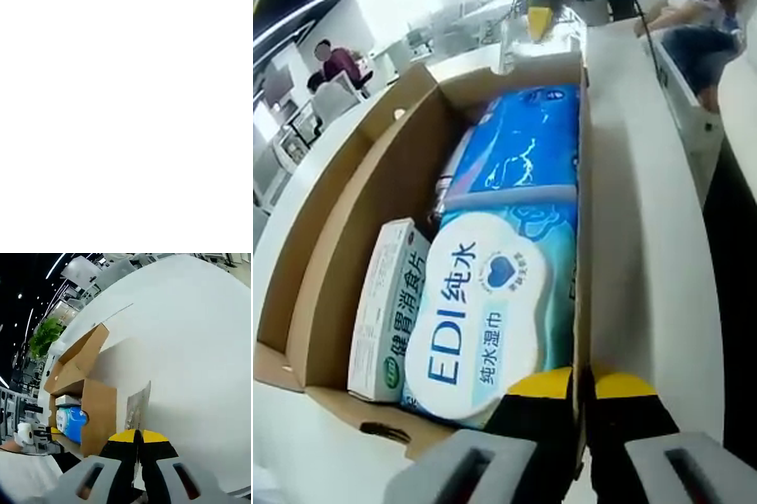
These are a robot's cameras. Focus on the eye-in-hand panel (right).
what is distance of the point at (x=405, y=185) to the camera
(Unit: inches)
The point at (x=405, y=185) sits about 8.3 inches away.

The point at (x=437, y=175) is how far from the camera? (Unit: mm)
Approximately 248 millimetres.

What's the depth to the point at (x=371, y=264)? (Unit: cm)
Somewhere near 16.9 centimetres.

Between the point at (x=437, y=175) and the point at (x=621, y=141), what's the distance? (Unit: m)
Around 0.186 metres.

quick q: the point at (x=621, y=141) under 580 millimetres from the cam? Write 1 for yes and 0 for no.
1

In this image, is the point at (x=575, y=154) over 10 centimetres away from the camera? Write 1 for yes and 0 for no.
1

